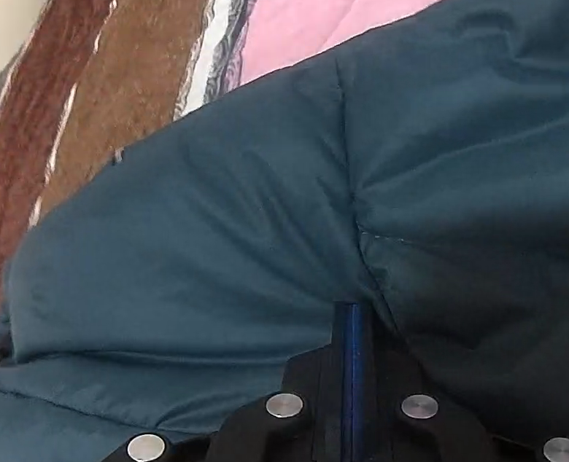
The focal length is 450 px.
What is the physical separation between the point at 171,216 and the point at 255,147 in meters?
0.034

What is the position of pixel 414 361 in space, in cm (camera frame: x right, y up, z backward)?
(2.7, -2.8, -9.2)

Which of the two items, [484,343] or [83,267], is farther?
[83,267]

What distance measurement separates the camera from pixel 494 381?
0.084 metres

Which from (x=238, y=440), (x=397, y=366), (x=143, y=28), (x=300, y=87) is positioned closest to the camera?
(x=238, y=440)

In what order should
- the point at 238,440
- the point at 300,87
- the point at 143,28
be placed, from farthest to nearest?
1. the point at 143,28
2. the point at 300,87
3. the point at 238,440

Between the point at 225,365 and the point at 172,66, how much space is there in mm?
258

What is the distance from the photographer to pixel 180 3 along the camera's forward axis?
0.360 m

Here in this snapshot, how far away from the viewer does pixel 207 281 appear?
125mm

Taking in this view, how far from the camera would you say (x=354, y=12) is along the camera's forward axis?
0.628 ft

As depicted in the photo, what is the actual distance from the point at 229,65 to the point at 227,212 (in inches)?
6.23

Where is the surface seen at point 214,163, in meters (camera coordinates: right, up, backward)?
(-0.020, 0.019, -0.128)

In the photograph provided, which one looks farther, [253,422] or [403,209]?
[403,209]

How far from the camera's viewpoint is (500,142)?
9.1 cm

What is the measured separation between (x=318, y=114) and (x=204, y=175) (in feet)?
0.123

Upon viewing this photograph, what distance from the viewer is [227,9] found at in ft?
0.933

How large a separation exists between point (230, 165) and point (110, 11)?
584mm

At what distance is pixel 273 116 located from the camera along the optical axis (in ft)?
0.399

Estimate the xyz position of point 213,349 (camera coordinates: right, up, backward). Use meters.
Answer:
(-0.020, -0.033, -0.122)

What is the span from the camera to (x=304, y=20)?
0.217 m

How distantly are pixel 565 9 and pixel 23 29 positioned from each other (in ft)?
4.187

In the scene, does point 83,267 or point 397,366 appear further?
point 83,267

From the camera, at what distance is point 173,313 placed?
128 mm
